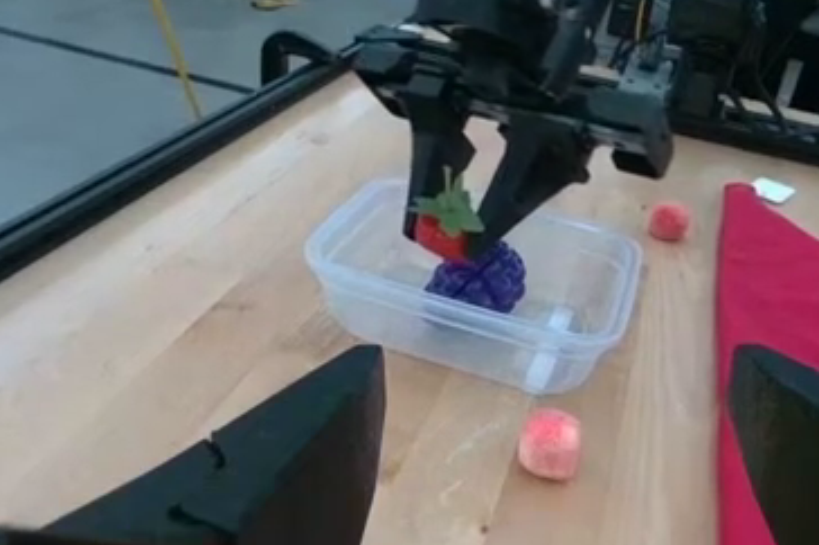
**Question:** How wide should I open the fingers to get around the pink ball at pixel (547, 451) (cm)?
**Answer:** 2.7 cm, roughly.

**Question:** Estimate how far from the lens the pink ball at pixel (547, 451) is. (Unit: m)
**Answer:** About 0.325 m.

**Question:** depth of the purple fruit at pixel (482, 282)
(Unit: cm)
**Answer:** I'd estimate 39.8 cm.

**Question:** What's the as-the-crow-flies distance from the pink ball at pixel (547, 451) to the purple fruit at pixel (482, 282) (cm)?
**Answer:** The distance is about 10.7 cm.

